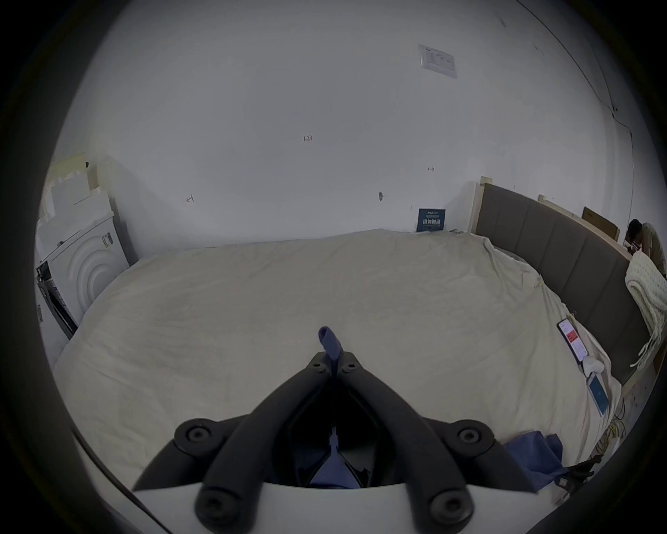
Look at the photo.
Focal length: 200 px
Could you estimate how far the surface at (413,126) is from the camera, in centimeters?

73.9 centimeters

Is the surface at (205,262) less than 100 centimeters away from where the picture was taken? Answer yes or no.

Yes

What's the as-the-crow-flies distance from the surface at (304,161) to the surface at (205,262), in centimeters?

62.5 centimeters

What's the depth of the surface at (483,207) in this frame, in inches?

33.3 inches

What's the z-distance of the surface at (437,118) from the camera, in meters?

0.710 meters

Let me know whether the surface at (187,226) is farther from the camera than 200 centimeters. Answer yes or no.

No

